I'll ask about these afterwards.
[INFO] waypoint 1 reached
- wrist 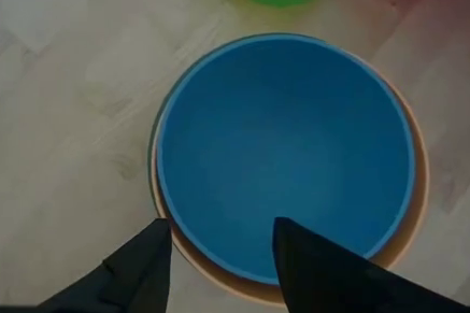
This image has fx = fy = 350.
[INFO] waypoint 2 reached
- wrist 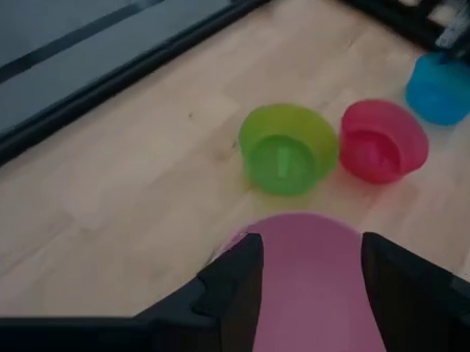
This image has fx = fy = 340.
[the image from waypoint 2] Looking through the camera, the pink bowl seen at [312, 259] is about 33.2 cm away.
